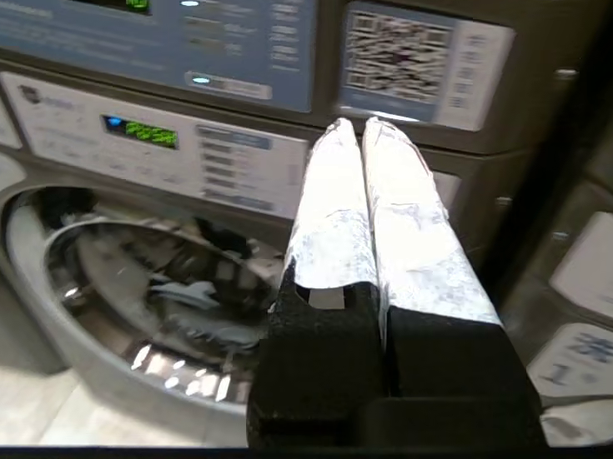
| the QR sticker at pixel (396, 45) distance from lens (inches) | 14 |
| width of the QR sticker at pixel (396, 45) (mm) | 67 |
